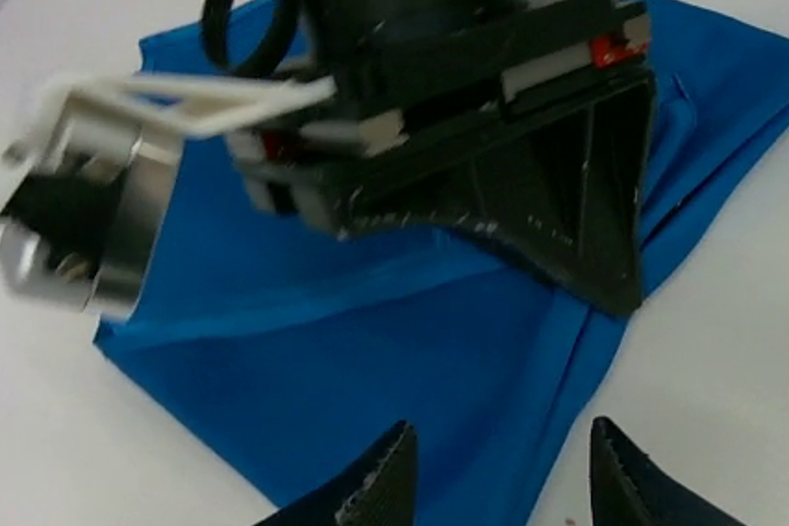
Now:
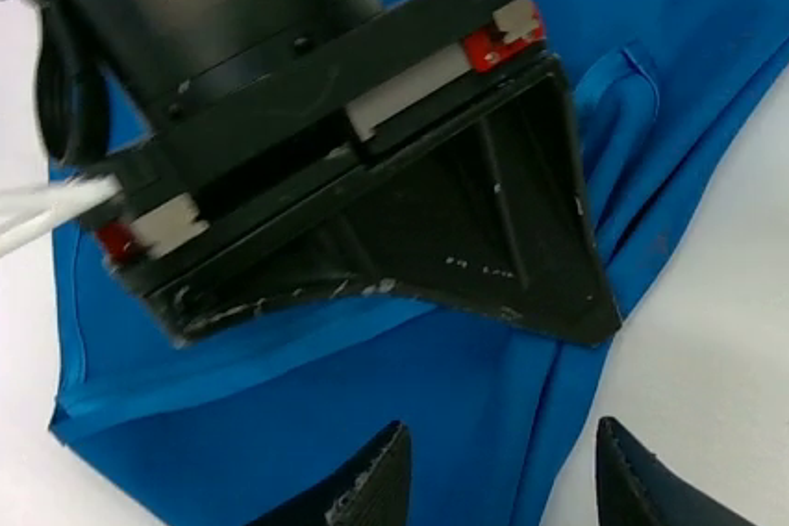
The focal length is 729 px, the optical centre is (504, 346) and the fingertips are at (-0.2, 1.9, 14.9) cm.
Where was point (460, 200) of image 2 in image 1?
[544, 174]
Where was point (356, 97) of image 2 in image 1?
[513, 65]
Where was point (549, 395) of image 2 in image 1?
[576, 354]
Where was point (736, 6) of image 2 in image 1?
[767, 57]
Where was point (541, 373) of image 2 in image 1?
[573, 335]
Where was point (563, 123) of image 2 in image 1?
[645, 122]
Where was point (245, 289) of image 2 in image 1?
[398, 202]
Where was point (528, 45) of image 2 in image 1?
[634, 54]
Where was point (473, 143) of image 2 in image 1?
[576, 124]
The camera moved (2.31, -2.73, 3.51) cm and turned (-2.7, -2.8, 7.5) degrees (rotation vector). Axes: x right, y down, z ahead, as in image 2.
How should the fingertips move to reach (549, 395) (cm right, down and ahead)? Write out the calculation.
In image 1: (576, 354)
Lens distortion: small
With the camera's turn undone = (576, 354) rotated by (2.7, 2.8, -7.5) degrees = (610, 308)
Disparity in y = 308 − 395 = -87 px
Pixels from centre = 308 − 346 = -38 px
Depth = (focal length × move down − pixels from centre × move ahead) ÷ disparity = (729 × (-2.73) − (-38) × 3.51) ÷ (-87) = (-1990.17 − (-133.38)) ÷ (-87) = -1856.79 ÷ (-87) = 21.3 cm
Right of the camera = (x − centre x) × depth ÷ focal length = (549 − 504) × 21.3 ÷ 729 = 1.3 cm
Down from the camera = (y − centre y) × depth ÷ focal length = (395 − 346) × 21.3 ÷ 729 = 1.4 cm
Offset = (right, down, depth) − fingertips = (1.3, 1.4, 21.3) − (-0.2, 1.9, 14.9) = (1.5, -0.5, 6.4) cm
Between the fingers? no
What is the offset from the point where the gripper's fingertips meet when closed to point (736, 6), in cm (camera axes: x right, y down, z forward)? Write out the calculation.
In image 1: (767, 57)
Lens distortion: small
With the camera's turn undone = (767, 57) rotated by (2.7, 2.8, -7.5) degrees = (770, -25)
Disparity in x = 770 − 736 = 34 px
Pixels from centre = 770 − 504 = 266 px
Depth = (focal length × move right − pixels from centre × move ahead) ÷ disparity = (729 × 2.31 − 266 × 3.51) ÷ 34 = (1683.99 − 933.66) ÷ 34 = 750.33 ÷ 34 = 22.1 cm
Right of the camera = (x − centre x) × depth ÷ focal length = (736 − 504) × 22.1 ÷ 729 = 7.0 cm
Down from the camera = (y − centre y) × depth ÷ focal length = (6 − 346) × 22.1 ÷ 729 = -10.3 cm
Offset = (right, down, depth) − fingertips = (7.0, -10.3, 22.1) − (-0.2, 1.9, 14.9) = (7.2, -12.2, 7.2) cm
Between the fingers? no
